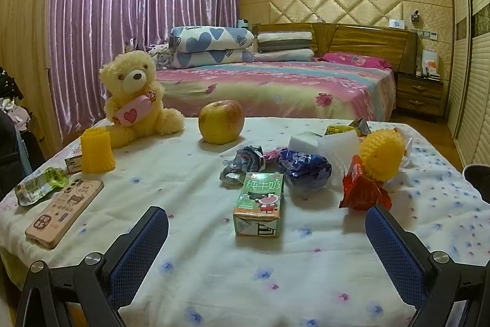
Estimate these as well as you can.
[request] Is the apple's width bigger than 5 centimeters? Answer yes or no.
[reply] Yes
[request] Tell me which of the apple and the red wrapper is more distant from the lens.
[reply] The apple
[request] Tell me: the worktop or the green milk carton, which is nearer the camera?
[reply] The worktop
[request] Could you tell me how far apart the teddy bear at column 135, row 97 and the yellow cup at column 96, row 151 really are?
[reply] Approx. 16.3 centimeters
